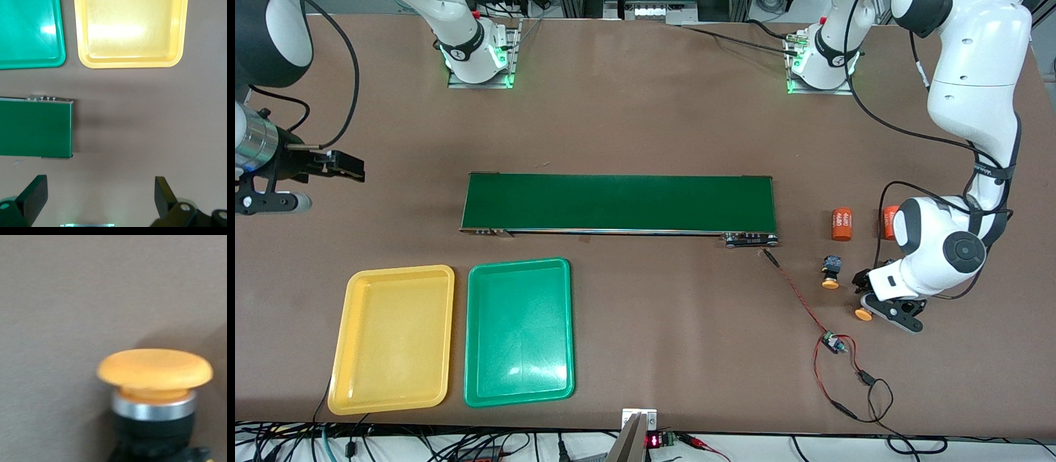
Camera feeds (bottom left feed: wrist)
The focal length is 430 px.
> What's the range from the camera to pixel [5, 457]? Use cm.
18.5 cm.
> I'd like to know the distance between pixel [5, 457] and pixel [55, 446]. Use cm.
2.2 cm.
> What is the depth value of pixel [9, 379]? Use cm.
18.0 cm.
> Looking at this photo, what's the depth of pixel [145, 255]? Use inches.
6.4 in.
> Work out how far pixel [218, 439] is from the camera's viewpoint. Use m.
0.165 m.
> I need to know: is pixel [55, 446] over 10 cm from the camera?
Yes.
